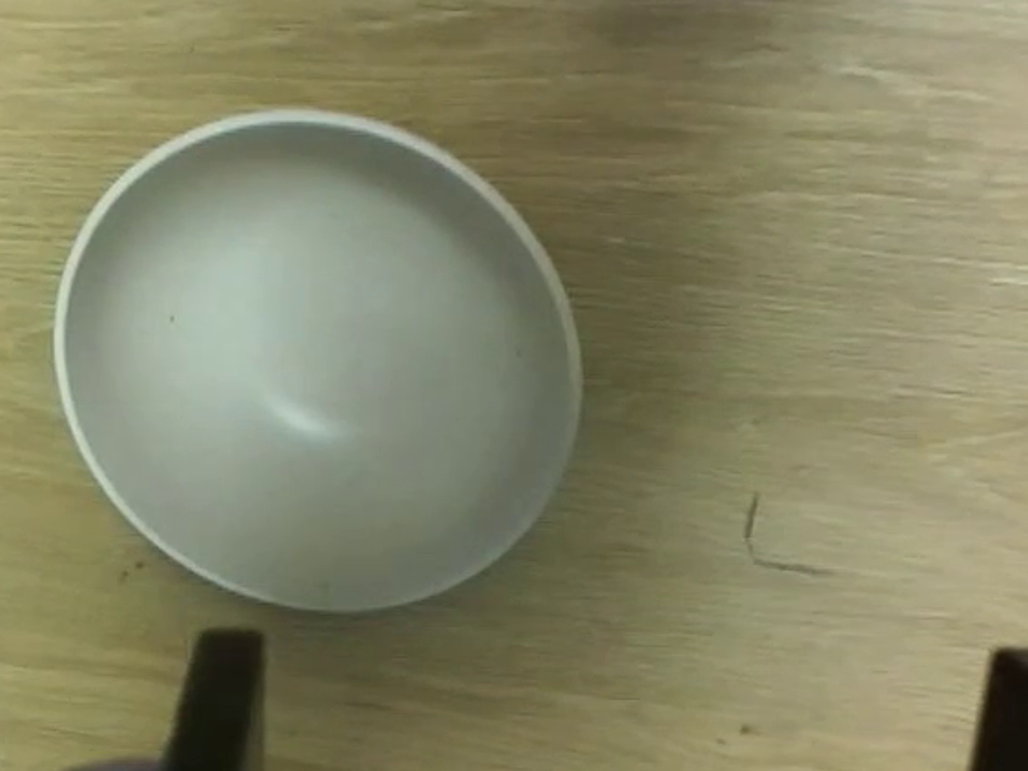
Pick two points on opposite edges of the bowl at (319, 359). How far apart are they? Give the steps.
Real size ≈ 14.2 cm
Edges: (318, 112), (318, 611)
Size in pixels = 611 − 112 = 499 px
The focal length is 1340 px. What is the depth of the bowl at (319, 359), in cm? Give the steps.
Depth = focal length × real size / size in pixels = 1340 × 14.2 / 499 = 38.1 cm
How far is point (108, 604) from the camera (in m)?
0.494
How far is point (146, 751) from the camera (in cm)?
52.9
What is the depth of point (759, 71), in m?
0.364
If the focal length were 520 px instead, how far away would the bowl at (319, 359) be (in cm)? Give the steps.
Depth = focal length × real size / size in pixels = 520 × 14.2 / 499 = 14.8 cm
